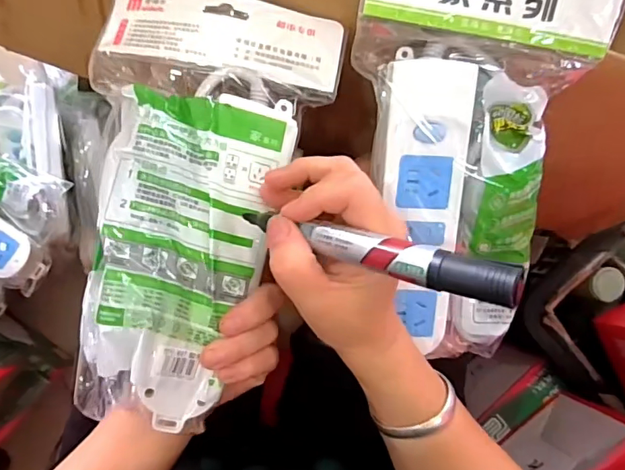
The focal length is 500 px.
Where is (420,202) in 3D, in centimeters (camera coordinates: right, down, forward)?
(7.0, -2.1, 32.8)

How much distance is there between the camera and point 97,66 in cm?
30.9

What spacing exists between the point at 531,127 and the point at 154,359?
0.895 feet

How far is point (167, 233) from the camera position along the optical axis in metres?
0.290

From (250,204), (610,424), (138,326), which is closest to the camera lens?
(138,326)

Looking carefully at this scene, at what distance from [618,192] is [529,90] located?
7.74 inches

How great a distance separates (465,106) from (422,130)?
3.0 cm

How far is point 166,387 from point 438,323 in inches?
7.32

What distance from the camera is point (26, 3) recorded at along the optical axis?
38.6 cm

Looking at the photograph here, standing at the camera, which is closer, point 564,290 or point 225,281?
point 225,281

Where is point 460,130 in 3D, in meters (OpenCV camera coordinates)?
(0.092, -0.065, 0.320)

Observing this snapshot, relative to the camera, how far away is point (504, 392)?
0.624 metres

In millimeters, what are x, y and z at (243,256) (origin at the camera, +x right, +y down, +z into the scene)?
(-43, 13, 306)

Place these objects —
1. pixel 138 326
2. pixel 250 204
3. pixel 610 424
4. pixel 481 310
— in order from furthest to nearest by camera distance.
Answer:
pixel 610 424 > pixel 481 310 > pixel 250 204 > pixel 138 326

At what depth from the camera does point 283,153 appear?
31.4 centimetres

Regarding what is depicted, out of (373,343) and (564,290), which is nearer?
(373,343)

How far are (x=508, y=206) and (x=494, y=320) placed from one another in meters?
0.084

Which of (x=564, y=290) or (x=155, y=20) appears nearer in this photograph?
(x=155, y=20)

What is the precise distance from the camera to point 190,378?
0.970ft

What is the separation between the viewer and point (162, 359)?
281mm

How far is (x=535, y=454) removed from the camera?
1.819 feet

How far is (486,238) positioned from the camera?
34.0 centimetres

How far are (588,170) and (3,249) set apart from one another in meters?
0.586
